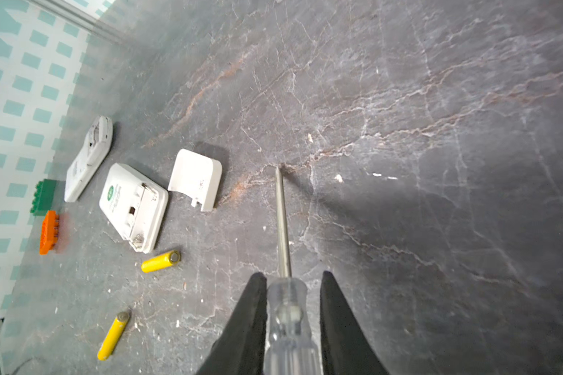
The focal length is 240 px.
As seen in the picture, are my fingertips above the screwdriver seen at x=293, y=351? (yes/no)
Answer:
Yes.
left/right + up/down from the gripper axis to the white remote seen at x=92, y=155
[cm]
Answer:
You'd move 27.8 centimetres left and 7.1 centimetres down.
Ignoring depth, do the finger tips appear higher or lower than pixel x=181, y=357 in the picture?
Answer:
The finger tips are higher in the picture.
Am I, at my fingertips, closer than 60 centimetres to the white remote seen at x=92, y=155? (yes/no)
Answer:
Yes
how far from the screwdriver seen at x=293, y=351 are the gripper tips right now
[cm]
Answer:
Close to 2.1 centimetres.
